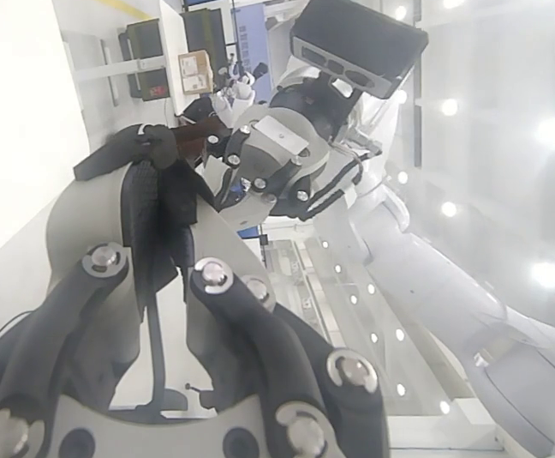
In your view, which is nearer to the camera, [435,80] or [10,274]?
[10,274]

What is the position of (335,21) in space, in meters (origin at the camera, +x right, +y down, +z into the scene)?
(0.029, -0.112, 0.210)

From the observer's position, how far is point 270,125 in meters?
0.279

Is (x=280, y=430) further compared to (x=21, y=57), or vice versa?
(x=21, y=57)

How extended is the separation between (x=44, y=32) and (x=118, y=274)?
1.819 ft

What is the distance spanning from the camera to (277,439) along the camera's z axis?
6.8 cm

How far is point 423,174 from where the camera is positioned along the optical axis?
6.211 m

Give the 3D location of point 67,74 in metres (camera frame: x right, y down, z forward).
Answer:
(-0.328, -0.243, 0.514)

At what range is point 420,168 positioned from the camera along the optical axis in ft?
20.484

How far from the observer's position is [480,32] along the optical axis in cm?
506.4

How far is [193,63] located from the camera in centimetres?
198.9

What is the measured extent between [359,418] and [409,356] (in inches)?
259.46

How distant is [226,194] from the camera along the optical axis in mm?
258

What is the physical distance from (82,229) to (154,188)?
0.029m

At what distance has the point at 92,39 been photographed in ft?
7.166

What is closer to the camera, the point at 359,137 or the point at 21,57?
the point at 359,137

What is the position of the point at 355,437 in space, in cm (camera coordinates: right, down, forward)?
(1.1, 3.4, 7.6)

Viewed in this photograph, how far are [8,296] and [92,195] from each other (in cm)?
148.2

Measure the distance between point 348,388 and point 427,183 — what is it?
647.1 centimetres

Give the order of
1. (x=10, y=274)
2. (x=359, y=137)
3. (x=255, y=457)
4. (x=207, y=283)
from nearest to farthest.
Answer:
1. (x=255, y=457)
2. (x=207, y=283)
3. (x=359, y=137)
4. (x=10, y=274)

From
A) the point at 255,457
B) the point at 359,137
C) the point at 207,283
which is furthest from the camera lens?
the point at 359,137

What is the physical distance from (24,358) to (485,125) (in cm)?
590.0

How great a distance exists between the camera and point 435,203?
6166 millimetres
